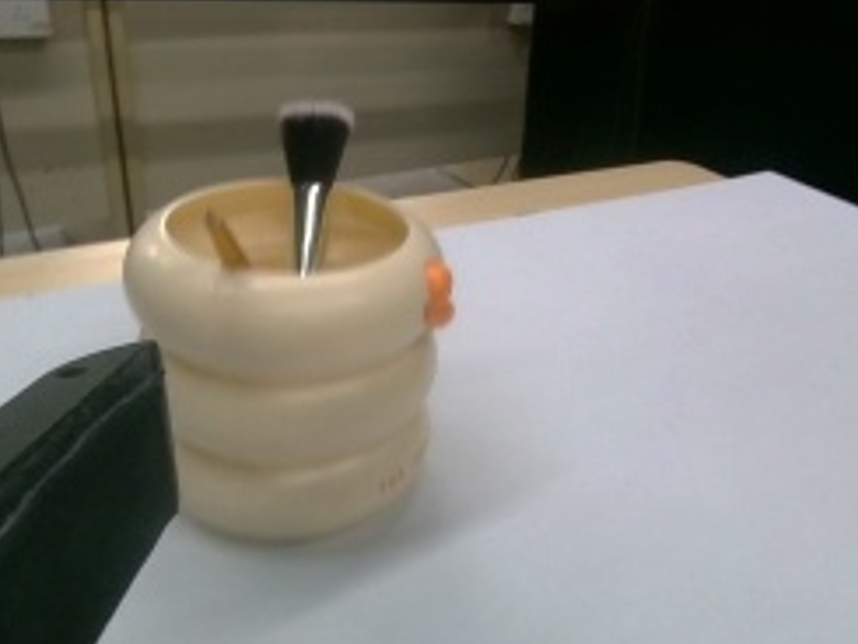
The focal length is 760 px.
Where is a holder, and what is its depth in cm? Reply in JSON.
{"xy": [285, 362], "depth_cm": 21.7}
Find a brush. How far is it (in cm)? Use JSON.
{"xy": [309, 176], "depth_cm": 26.7}
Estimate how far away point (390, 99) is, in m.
1.766
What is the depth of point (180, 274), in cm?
21.8
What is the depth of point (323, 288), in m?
0.218
